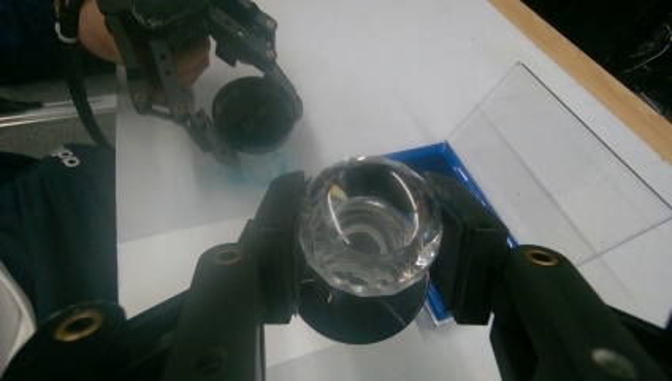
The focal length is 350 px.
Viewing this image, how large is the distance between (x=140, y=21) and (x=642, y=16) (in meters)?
1.776

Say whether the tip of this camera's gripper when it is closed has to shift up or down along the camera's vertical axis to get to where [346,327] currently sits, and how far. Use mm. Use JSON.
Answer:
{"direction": "down", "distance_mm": 31}

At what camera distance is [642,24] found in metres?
1.339

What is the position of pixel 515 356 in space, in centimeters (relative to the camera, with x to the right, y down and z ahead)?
(3.4, 3.1, 6.4)

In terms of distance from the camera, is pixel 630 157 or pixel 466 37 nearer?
pixel 630 157

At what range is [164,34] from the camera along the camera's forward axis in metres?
0.213

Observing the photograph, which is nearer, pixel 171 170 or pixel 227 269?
pixel 227 269

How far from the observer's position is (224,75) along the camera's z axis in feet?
1.124

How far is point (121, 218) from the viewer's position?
0.795 ft

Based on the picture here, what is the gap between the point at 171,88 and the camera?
0.688 ft

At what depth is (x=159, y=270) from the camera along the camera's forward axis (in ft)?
0.735

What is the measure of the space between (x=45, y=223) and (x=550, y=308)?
1.072 ft

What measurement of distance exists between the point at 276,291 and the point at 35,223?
0.925ft

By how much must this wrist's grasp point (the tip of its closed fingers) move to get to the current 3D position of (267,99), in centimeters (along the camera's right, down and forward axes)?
(-5.3, -6.5, 11.0)

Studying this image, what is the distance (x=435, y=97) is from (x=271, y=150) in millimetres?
213

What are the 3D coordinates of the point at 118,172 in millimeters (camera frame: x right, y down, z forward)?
(-168, -14, 264)

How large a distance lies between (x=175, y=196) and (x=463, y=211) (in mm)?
233

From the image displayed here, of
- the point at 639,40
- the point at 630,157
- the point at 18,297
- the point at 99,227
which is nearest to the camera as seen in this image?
the point at 18,297

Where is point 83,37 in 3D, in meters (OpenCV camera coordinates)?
(-0.183, -0.111, 0.248)

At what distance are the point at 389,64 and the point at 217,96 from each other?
22.8 centimetres

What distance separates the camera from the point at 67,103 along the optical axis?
1137 mm

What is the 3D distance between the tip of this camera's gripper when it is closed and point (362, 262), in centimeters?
3.4

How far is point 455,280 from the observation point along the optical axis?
3.12 inches

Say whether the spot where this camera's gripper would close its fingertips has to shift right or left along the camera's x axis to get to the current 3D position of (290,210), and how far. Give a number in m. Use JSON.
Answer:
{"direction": "left", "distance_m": 0.020}

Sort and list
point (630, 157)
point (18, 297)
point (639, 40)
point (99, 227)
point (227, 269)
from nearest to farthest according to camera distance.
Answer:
1. point (227, 269)
2. point (18, 297)
3. point (99, 227)
4. point (630, 157)
5. point (639, 40)

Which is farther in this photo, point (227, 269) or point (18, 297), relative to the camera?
point (18, 297)

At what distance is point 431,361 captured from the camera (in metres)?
0.211
